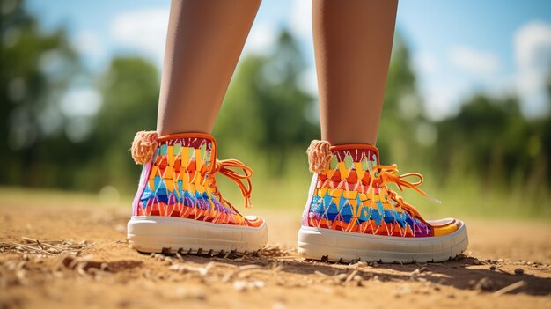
Find the distance between the colorful high-top sneaker near (369, 211) and the camera. (in m) Tell me briefly.
Close to 1.109 meters.
For this image, determine the depth of the white rubber sole near (379, 246). (in m) Tell me briefly.
Around 1.103 meters.
What is the direct line distance between the white rubber sole near (379, 246) and the shoelace bow near (400, 182)? (in m) Tell me briefly.
Looks like 0.116 meters.
At what distance from the camera does the shoelace bow near (400, 182) appear? (in m) Tell me briefly.
Maybe 1.164 meters.
Camera distance of the spot at pixel (185, 133)? (in m) Tell me briefly.
Looks like 1.052 meters.
Give me the depth of the spot at pixel (339, 121). (in m) Tell me briefly.
Somewhere near 1.095 meters.
